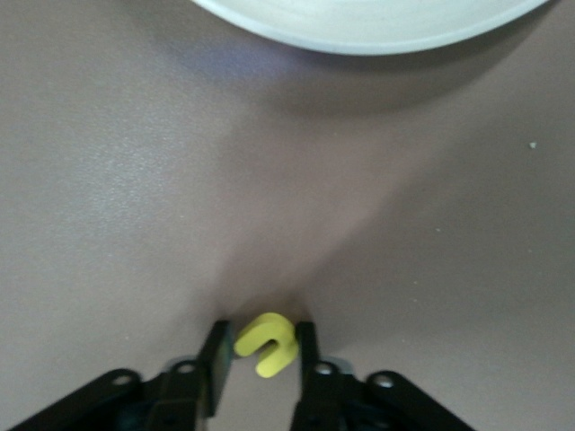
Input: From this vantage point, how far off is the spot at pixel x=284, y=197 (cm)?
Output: 14.2 cm
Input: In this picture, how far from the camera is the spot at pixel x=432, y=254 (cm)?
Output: 14.7 cm
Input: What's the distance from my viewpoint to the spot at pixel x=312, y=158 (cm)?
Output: 13.8 cm
